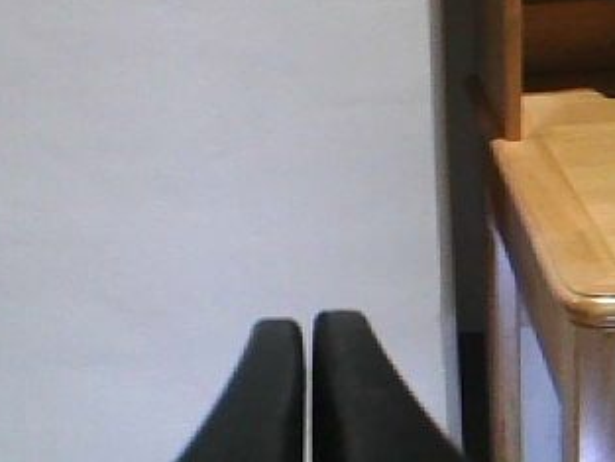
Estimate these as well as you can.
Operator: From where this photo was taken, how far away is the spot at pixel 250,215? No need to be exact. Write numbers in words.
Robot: eighty centimetres
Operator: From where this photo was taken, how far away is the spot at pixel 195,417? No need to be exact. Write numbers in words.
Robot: ninety centimetres
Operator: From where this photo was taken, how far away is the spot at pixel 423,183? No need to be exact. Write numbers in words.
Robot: eighty-nine centimetres
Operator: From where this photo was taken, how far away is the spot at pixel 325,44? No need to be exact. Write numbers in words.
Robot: eighty-four centimetres
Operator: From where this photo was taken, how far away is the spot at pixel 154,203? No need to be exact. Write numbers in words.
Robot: eighty centimetres
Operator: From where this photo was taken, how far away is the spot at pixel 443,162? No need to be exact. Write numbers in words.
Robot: eighty-seven centimetres
